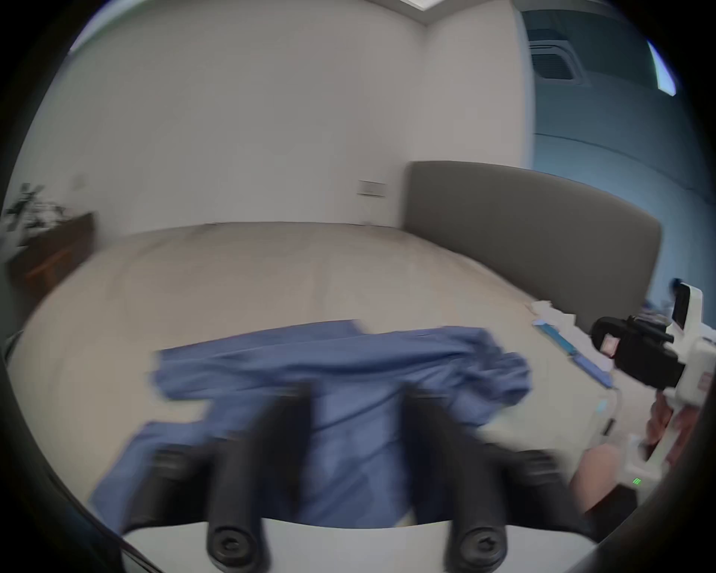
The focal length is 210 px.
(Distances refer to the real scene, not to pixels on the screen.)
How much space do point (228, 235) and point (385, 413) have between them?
1.143 meters

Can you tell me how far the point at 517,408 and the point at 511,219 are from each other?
0.789 meters

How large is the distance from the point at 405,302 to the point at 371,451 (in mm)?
424

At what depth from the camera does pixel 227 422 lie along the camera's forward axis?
16.5 cm

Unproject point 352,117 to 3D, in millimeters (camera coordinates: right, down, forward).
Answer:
(-34, -1074, 1058)

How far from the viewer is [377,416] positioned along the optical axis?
0.672 feet

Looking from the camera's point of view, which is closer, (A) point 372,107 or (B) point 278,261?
(B) point 278,261

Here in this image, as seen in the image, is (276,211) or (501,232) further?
(276,211)

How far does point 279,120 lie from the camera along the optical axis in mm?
921

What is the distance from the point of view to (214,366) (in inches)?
10.91

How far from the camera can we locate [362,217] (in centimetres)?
140.3

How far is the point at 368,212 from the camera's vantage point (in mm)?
1403

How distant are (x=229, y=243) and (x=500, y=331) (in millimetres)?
1111

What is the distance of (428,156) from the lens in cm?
124.7

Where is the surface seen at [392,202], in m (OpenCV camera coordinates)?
(0.245, -0.615, 1.434)

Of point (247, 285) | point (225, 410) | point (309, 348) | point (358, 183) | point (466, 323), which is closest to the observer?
point (225, 410)

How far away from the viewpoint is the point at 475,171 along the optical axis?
0.849 metres

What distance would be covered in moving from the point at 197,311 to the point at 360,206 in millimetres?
1196

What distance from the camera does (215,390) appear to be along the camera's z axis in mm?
244

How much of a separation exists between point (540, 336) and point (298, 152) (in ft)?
4.658

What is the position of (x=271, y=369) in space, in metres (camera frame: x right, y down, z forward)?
(-0.132, 0.124, 0.292)

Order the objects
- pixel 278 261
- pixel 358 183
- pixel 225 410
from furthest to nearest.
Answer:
pixel 358 183 > pixel 278 261 > pixel 225 410

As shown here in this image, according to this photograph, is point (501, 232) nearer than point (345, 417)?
No
